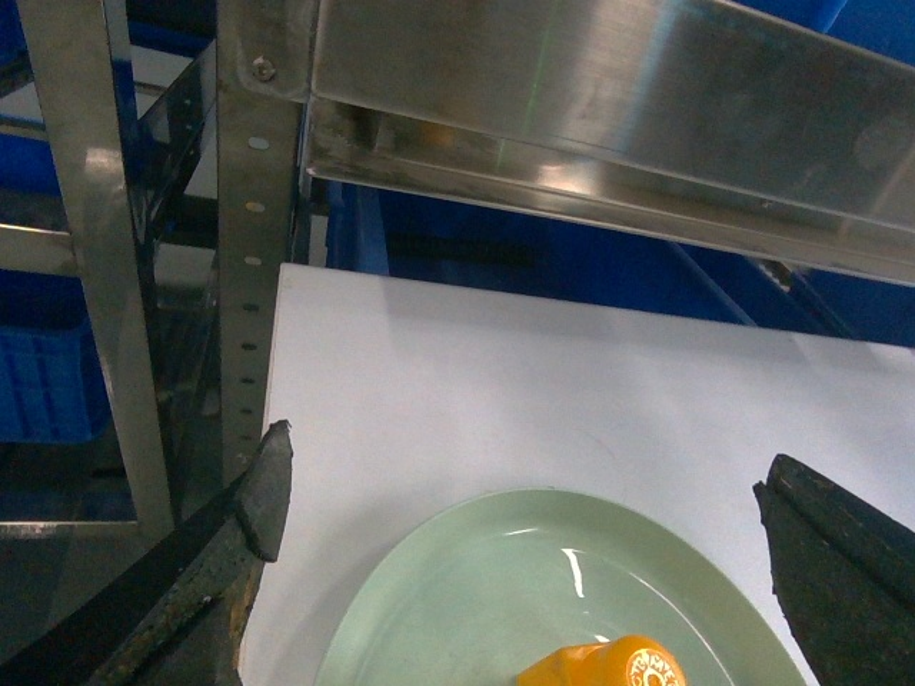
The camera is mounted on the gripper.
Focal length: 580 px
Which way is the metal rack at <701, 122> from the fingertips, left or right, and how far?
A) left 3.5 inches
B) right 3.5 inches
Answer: B) right 3.5 inches
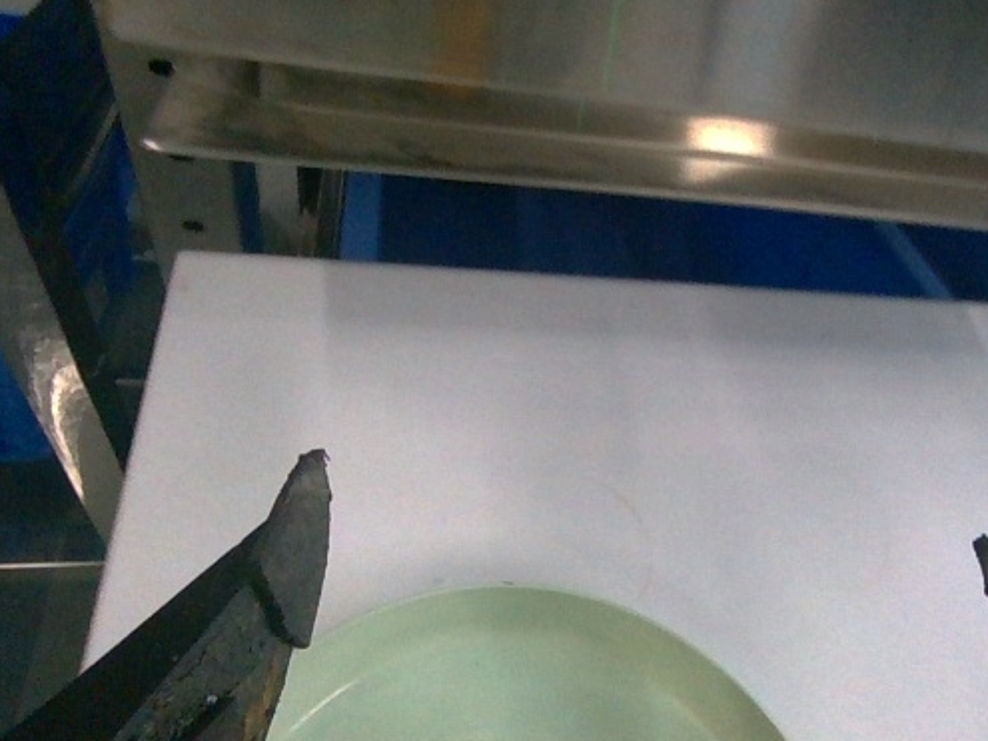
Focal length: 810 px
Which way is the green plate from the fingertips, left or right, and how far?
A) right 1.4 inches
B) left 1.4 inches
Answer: B) left 1.4 inches
